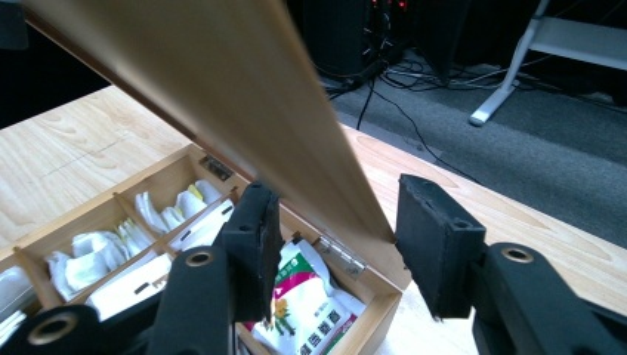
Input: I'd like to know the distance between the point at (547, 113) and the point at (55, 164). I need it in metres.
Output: 1.939 metres
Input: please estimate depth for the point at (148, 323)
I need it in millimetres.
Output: 64 millimetres
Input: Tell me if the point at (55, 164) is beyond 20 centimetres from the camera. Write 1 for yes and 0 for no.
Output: 1
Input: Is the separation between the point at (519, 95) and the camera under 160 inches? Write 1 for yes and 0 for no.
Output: 1
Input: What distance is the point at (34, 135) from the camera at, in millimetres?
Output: 444 millimetres
